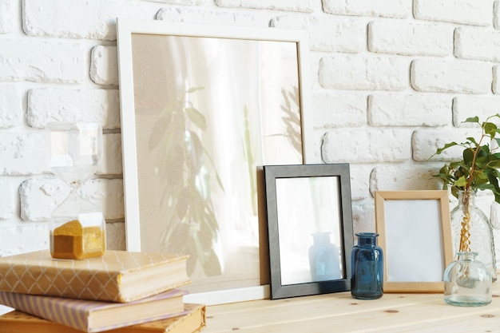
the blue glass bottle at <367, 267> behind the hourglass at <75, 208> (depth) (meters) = 0.23
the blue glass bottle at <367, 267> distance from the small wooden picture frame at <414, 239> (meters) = 0.13
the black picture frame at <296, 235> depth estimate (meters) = 1.58
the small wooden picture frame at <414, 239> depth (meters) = 1.62
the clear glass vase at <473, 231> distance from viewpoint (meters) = 1.70
